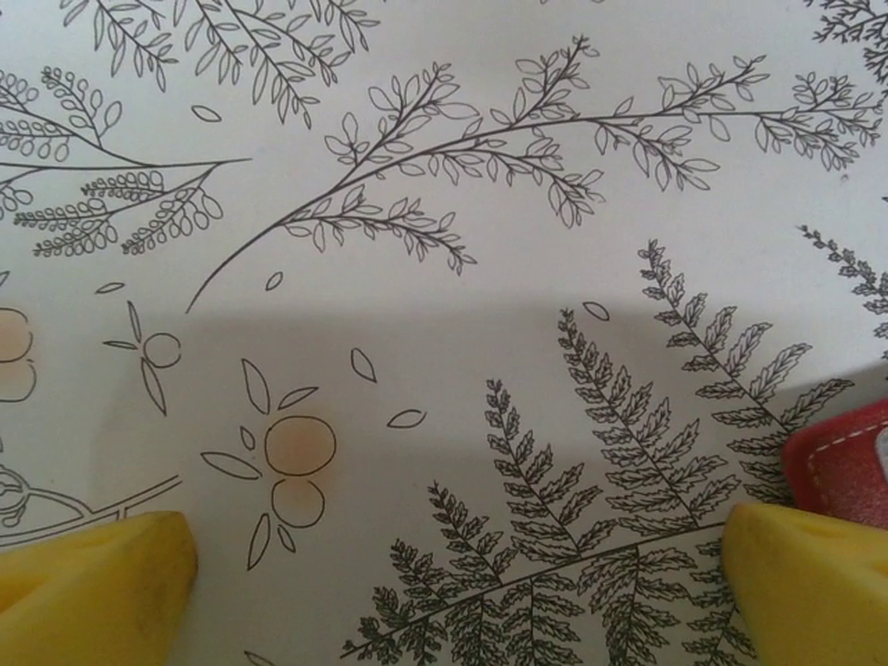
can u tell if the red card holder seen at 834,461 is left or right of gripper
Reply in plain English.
Right, as far as I can tell.
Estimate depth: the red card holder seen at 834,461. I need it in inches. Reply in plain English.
Roughly 3 inches from the viewpoint.
